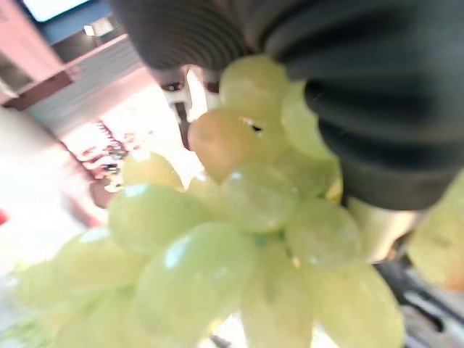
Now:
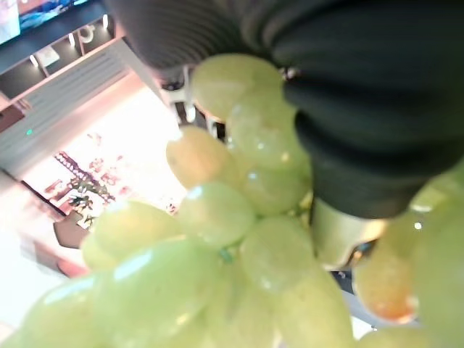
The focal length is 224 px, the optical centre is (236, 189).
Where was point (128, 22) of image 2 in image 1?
on the gripper
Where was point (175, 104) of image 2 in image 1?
on the gripper
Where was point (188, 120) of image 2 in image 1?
on the gripper
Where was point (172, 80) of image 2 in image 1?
on the gripper
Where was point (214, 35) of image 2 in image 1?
on the gripper
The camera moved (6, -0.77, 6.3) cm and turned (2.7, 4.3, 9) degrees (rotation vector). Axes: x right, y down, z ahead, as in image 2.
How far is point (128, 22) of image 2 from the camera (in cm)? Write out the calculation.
In image 1: it moves with the camera, so can't triangulate
Depth by eye ≈ 6.2 cm
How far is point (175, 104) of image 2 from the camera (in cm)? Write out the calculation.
In image 1: it moves with the camera, so can't triangulate
Depth by eye ≈ 10.0 cm
